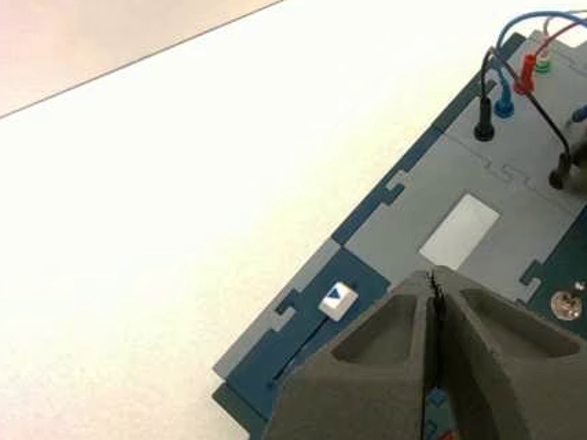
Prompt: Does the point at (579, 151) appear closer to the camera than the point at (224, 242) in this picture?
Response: yes

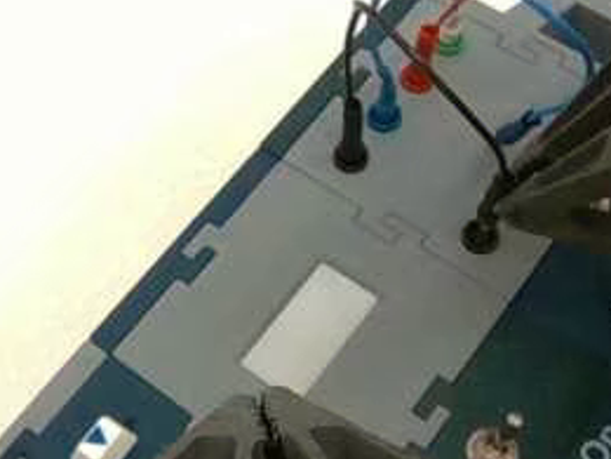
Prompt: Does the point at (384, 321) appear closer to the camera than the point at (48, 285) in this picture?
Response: yes

